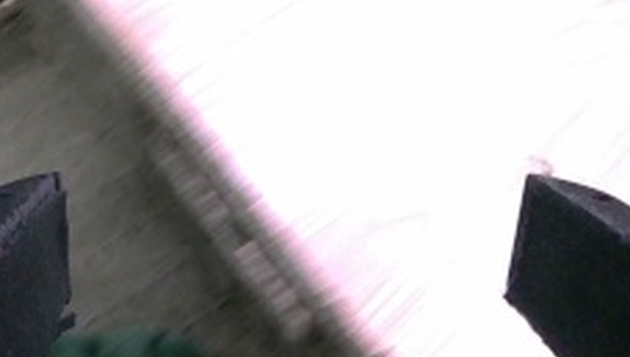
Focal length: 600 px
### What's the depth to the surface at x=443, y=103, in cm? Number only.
31.5

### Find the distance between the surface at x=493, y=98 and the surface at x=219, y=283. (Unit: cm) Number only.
17.0

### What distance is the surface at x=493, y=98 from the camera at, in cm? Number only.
32.0

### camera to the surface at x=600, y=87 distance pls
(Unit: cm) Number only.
33.2

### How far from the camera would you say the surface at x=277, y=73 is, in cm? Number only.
31.1

